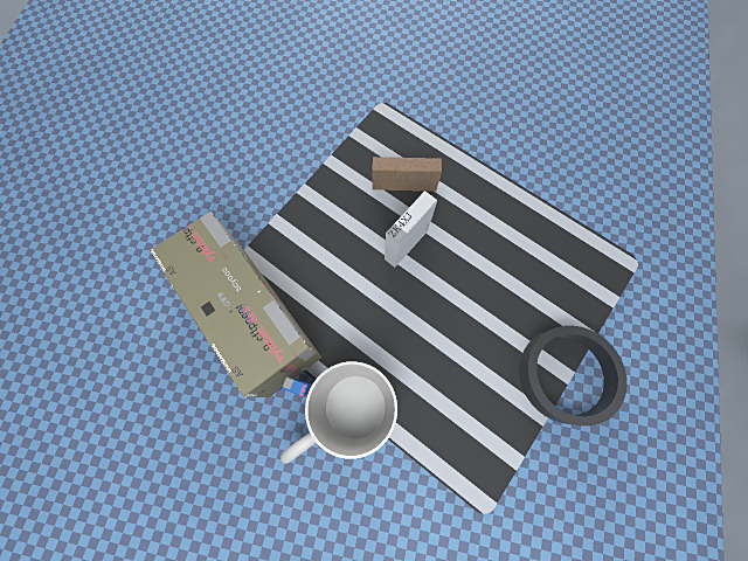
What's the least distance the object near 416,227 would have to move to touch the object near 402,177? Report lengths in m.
about 0.04 metres
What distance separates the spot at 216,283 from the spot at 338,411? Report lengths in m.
about 0.17 metres
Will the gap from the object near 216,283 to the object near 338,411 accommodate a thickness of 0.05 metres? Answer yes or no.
no
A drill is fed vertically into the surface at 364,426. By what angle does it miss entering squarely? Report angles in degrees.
about 0 degrees
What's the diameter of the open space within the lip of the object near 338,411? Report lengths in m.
about 0.07 metres
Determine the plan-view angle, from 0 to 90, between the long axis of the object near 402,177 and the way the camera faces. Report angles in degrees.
about 88 degrees
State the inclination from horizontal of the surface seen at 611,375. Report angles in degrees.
about 89 degrees
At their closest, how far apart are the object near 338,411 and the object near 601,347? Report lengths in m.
about 0.13 metres
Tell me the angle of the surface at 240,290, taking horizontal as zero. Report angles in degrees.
about 0 degrees
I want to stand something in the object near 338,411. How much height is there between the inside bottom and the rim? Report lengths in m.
about 0.07 metres
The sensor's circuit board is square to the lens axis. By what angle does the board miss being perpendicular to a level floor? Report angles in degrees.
about 73 degrees
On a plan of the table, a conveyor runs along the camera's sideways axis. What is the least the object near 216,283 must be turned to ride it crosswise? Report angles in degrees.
about 37 degrees
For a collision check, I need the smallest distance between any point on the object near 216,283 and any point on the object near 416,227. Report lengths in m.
about 0.12 metres
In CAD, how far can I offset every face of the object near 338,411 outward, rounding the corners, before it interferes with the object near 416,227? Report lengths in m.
about 0.11 metres
